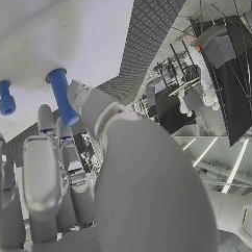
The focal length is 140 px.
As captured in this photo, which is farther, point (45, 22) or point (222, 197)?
point (222, 197)

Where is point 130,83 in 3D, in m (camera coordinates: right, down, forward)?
(0.012, -0.082, 0.339)

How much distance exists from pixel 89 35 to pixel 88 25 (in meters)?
0.013

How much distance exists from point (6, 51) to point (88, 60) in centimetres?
8.8

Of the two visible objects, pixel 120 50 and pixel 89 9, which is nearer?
pixel 89 9

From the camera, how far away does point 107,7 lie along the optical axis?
0.095 m

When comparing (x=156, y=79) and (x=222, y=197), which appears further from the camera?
(x=156, y=79)

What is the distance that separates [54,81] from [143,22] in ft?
0.354

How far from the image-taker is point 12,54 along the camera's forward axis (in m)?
0.070

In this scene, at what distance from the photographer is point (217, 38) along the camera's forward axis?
1.436m

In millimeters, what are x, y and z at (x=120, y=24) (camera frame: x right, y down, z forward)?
(-3, -78, 123)

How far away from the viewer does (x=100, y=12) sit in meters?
0.095

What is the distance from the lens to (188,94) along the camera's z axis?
2.345 meters

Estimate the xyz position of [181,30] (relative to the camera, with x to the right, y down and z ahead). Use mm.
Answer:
(825, -1097, 1806)

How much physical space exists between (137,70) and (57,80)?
0.629 feet

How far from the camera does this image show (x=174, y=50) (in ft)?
7.606

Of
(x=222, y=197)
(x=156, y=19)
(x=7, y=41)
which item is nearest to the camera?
(x=7, y=41)

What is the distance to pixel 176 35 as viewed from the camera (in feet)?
6.271

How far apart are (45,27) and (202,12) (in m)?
2.082

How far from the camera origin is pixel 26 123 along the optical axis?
0.182 metres

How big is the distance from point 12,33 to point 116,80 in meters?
0.216

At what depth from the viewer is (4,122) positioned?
0.132m

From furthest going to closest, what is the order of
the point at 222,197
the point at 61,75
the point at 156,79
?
the point at 156,79, the point at 222,197, the point at 61,75
